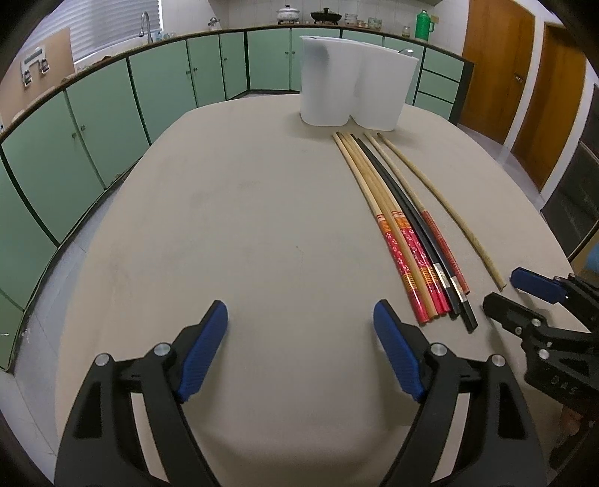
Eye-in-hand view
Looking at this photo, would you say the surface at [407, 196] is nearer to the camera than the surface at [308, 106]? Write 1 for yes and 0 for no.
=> 1
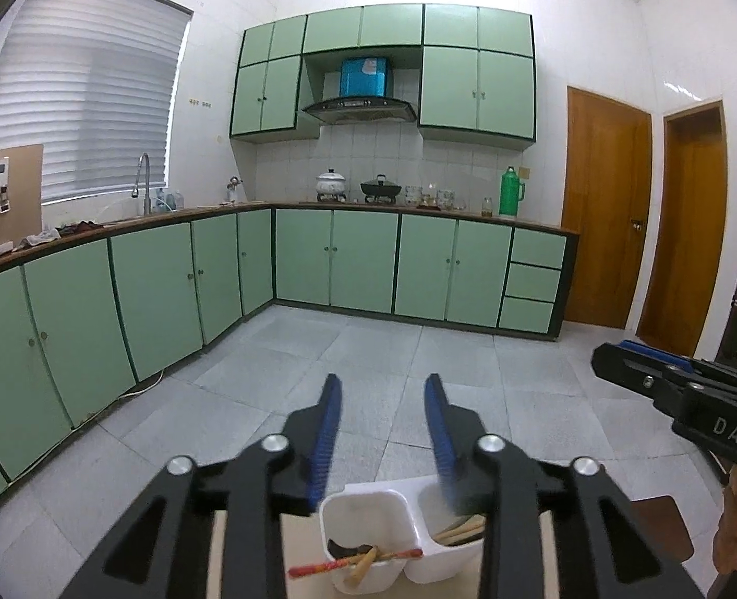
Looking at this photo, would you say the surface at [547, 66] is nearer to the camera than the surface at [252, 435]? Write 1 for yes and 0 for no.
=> 0
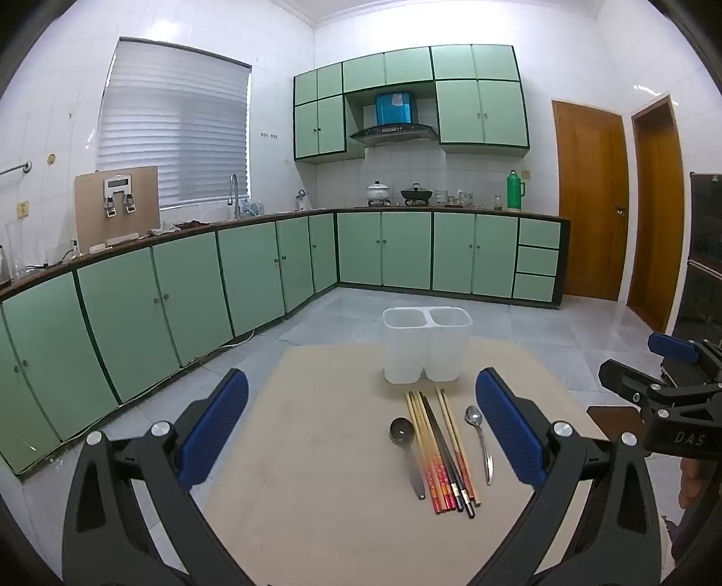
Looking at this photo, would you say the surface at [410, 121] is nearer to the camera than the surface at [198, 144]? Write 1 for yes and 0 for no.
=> 0
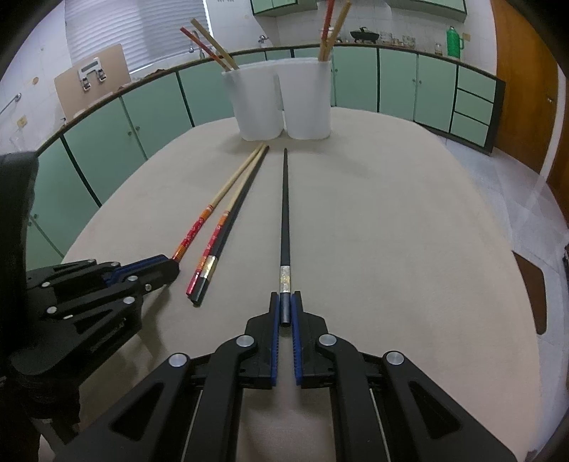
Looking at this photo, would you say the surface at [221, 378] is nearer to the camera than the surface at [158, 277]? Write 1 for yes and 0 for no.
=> 1
